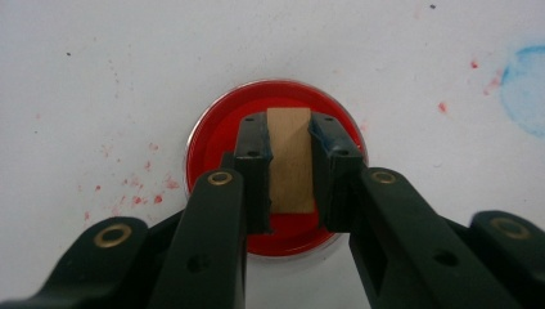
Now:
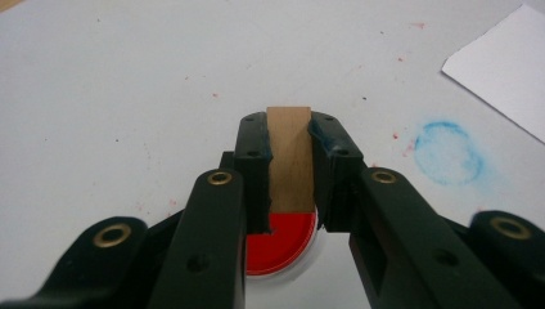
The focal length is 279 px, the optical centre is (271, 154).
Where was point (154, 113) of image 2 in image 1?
[122, 16]
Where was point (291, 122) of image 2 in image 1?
moved
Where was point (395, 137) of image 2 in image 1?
[474, 65]
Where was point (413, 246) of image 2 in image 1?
on the gripper
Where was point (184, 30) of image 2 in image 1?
out of view
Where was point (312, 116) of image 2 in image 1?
on the gripper
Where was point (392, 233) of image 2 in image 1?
on the gripper
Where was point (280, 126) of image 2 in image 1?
moved
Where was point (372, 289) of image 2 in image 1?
on the gripper
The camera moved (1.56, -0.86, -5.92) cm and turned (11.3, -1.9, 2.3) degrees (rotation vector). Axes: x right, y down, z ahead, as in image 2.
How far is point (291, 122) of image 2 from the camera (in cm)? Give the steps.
In image 1: it moved, so can't triangulate
Estimated depth ≈ 10.0 cm
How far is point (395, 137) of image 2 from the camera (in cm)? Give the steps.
In image 1: (474, 65)
Lens distortion: small
With the camera's turn undone = (474, 65) rotated by (-11.3, 1.9, -2.3) degrees = (476, 113)
Parallax in x = 476 − 395 = 81 px
Pixels from centre = 476 − 271 = 205 px
Depth = (focal length × move right − pixels from centre × move ahead) / parallax = (279 × 1.56 − 205 × (-5.92)) / 81 = (435.24 − (-1213.6)) / 81 = 1648.84 / 81 = 20.4 cm
